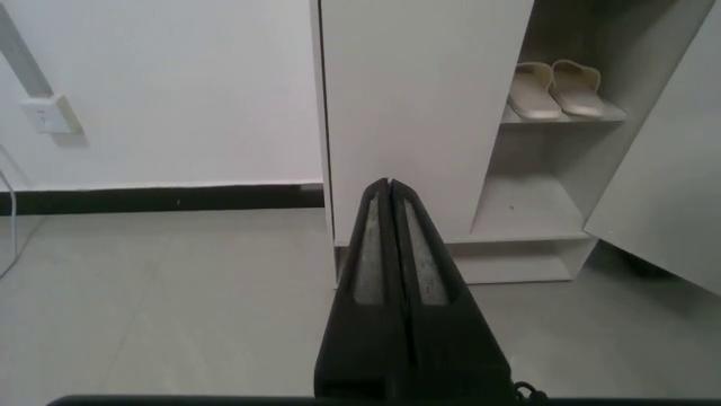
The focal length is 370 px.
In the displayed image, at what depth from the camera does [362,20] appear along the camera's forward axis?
389mm

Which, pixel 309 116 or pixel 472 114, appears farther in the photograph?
pixel 309 116

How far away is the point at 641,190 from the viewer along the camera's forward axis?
21.68 inches

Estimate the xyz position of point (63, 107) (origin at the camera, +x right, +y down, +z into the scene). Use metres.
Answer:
(-0.551, -0.189, 0.689)

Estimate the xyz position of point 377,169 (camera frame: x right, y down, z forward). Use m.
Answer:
(0.026, -0.054, 0.519)

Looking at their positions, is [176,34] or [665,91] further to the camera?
[176,34]

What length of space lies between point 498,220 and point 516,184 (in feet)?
0.39

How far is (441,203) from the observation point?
0.57 m

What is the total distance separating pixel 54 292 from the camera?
2.344ft

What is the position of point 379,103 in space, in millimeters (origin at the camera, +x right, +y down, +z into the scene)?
(24, -129, 453)

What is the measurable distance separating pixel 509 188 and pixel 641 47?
30.0cm

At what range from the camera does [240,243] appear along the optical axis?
2.618 ft

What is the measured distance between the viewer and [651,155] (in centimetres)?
51.9

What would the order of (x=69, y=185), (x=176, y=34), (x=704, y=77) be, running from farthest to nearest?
(x=69, y=185) > (x=176, y=34) > (x=704, y=77)

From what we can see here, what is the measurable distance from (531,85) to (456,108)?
0.21 m

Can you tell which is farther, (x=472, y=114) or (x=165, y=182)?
(x=165, y=182)

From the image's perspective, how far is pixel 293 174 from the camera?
82.8 cm

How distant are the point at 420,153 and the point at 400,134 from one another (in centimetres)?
4.4

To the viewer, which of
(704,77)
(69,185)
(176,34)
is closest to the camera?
(704,77)

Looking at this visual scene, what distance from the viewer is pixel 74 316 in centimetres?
67.8

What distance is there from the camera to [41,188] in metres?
0.82

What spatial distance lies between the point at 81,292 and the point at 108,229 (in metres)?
0.16

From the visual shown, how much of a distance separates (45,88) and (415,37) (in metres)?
0.69
